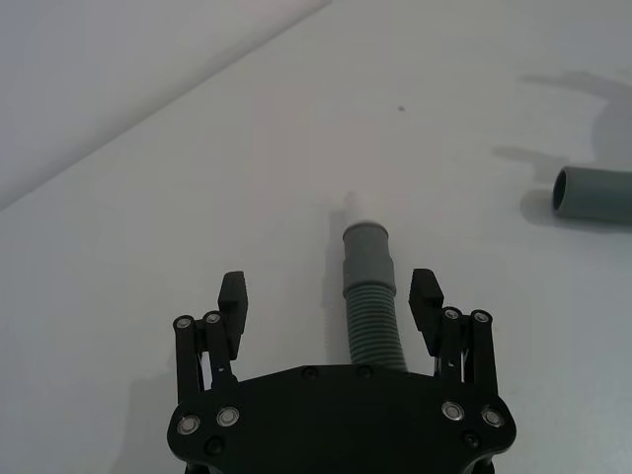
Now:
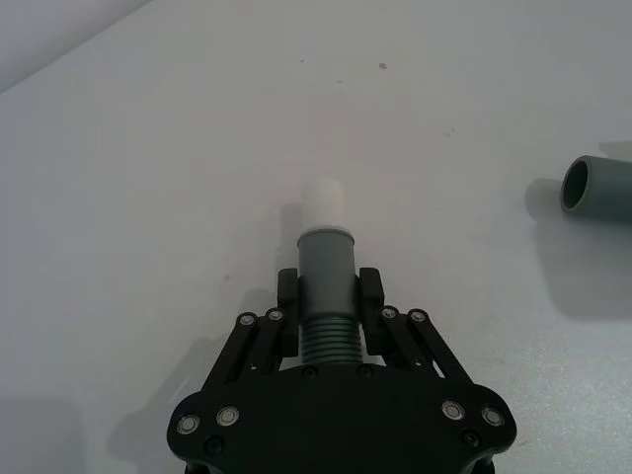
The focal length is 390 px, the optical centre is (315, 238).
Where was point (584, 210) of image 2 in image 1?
[567, 211]
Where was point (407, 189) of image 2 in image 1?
[418, 198]
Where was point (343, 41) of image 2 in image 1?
[369, 93]
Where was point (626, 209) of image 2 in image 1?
[601, 207]
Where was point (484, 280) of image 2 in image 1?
[482, 266]
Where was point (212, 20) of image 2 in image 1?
[269, 82]
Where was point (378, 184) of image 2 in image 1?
[395, 195]
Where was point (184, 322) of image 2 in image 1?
hidden
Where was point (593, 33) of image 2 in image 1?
[589, 75]
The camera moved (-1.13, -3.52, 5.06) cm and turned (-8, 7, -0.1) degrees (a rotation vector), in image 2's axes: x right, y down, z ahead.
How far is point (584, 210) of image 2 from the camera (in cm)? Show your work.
Same point in image 1: (567, 211)
Lens distortion: small
Without the rotation = (567, 211) rotated by (8, -7, 0.1) degrees = (508, 159)
Parallax in x = 508 - 584 = -76 px
Pixels from centre = 508 - 315 = 193 px
Depth = (focal length · move right - pixels from centre · move ahead) / parallax = (390 · (-1.13) - 193 · 5.06) / (-76) = (-440.7 - 976.58) / (-76) = -1417.28 / (-76) = 18.6 cm
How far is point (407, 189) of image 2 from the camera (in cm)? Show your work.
Same point in image 1: (418, 198)
Lens distortion: small
Without the rotation = (418, 198) rotated by (8, -7, 0.1) degrees = (370, 144)
Parallax in y = 144 - 189 = -45 px
Pixels from centre = 144 - 238 = -94 px
Depth = (focal length · move down - pixels from centre · move ahead) / parallax = (390 · (-3.52) - (-94) · 5.06) / (-45) = (-1372.8 - (-475.64)) / (-45) = -897.16 / (-45) = 19.9 cm
